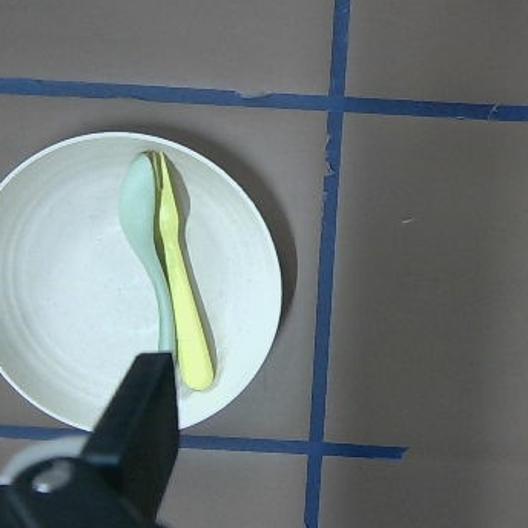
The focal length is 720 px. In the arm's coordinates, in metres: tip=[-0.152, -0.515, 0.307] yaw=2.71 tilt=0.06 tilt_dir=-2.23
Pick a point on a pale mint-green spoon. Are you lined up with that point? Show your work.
Pale mint-green spoon: at (138, 197)
Spot straight below the gripper: (360, 184)
Offset right in the image ≈ -0.140 m
Offset up in the image ≈ -0.004 m
Image right, in the arm's axes = (cos(yaw), sin(yaw)) = (cos(2.71), sin(2.71)) = (-0.908, 0.418)
Image up, in the arm's axes = (-sin(yaw), cos(yaw)) = (-0.418, -0.908)
Move = offset right × image right + offset up × image up = -0.140 × (-0.908, 0.418) + (-0.004) × (-0.418, -0.908) = (0.129, -0.055) m
Goal = tip + move = (-0.152, -0.515) + (0.129, -0.055) = (-0.023, -0.570) m
Distance to move = √(0.129² + (-0.055)²) = 0.140 m
Lined up (within 0.02 m)? 0.140 ≥ 0.02, so no
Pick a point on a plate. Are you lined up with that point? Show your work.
Plate: at (65, 312)
Spot straight below the gripper: (360, 184)
Offset right in the image ≈ -0.201 m
Offset up in the image ≈ -0.085 m
Image right, in the arm's axes = (cos(yaw), sin(yaw)) = (cos(2.71), sin(2.71)) = (-0.908, 0.418)
Image up, in the arm's axes = (-sin(yaw), cos(yaw)) = (-0.418, -0.908)
Move = offset right × image right + offset up × image up = -0.201 × (-0.908, 0.418) + (-0.085) × (-0.418, -0.908) = (0.218, -0.007) m
Goal = tip + move = (-0.152, -0.515) + (0.218, -0.007) = (0.066, -0.522) m
Distance to move = √(0.218² + (-0.007)²) = 0.218 m
Lined up (within 0.02 m)? 0.218 ≥ 0.02, so no
